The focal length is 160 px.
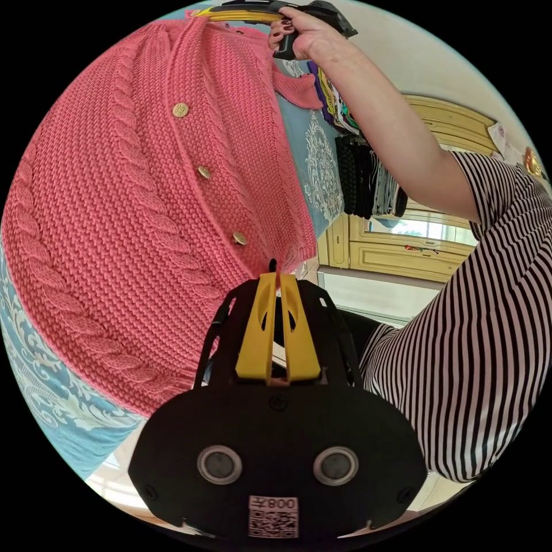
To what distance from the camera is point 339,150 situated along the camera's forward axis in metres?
0.59

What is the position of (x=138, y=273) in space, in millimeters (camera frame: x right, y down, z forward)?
(-140, -8, 127)

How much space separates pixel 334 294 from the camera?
218.0 centimetres

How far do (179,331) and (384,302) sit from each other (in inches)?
88.25

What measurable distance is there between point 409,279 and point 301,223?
6.212 ft

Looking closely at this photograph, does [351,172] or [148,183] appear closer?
[148,183]

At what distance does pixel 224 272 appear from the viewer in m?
0.22

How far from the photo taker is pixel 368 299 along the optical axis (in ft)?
6.34

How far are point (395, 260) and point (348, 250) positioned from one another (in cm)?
55.6

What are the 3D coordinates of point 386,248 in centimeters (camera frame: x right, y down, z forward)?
(114.1, -34.5, 145.5)

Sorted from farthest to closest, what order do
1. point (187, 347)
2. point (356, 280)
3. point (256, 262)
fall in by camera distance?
point (356, 280) → point (256, 262) → point (187, 347)

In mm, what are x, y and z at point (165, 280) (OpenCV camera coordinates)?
(-124, -1, 152)

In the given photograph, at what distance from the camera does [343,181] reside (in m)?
0.67

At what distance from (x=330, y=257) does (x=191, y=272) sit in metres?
1.90

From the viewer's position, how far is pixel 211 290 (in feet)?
0.66

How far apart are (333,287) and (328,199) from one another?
1.70 m

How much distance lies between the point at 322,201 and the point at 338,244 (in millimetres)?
1345

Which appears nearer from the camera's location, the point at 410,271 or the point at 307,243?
the point at 307,243

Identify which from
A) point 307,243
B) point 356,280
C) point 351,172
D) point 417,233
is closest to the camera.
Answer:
point 307,243

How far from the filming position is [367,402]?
0.04m

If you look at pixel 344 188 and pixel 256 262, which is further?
pixel 344 188

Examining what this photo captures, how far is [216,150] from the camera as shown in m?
0.17

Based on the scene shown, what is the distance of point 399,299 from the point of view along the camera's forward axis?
1669 mm
